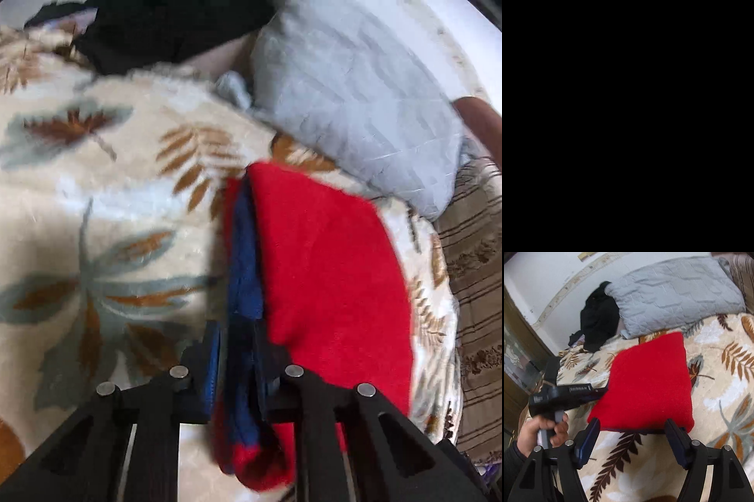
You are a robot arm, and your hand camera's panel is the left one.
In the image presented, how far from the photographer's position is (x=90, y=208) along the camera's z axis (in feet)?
0.472

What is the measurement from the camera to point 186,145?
22.0 cm

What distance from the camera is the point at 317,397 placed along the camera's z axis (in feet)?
0.202

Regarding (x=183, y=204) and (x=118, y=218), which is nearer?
(x=118, y=218)

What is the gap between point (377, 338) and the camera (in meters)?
0.163

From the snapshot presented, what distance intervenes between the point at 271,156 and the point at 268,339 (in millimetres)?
249

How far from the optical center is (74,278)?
0.120m

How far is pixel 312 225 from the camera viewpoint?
0.177 metres

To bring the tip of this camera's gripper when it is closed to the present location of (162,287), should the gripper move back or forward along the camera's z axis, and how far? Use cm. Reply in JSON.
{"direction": "forward", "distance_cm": 2.4}

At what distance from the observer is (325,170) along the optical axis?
0.332 m

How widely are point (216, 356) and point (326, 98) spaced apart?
324 mm

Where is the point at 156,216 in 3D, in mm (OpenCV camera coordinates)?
(-72, -27, 171)

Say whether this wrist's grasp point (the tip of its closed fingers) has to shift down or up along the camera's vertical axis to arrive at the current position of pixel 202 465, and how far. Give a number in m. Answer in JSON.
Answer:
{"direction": "down", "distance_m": 0.094}

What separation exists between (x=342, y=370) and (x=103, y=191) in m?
0.217

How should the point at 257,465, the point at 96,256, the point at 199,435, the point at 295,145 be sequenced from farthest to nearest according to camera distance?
the point at 295,145 > the point at 96,256 > the point at 199,435 > the point at 257,465

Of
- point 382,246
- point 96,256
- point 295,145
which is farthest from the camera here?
point 295,145

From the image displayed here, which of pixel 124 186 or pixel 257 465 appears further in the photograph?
pixel 124 186

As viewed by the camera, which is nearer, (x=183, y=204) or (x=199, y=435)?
(x=199, y=435)

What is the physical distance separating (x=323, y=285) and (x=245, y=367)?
0.077 metres

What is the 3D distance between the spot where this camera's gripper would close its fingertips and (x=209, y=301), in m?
0.043

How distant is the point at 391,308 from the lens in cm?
19.1

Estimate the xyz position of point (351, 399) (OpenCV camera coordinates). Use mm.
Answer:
(36, 50, 65)

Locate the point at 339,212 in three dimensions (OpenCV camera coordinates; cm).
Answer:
(8.4, -3.7, 21.3)

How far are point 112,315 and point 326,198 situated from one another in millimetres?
201

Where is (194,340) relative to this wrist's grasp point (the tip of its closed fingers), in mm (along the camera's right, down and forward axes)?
(-28, 18, 19)

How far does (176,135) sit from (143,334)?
0.650 feet

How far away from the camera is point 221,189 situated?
21.7 cm
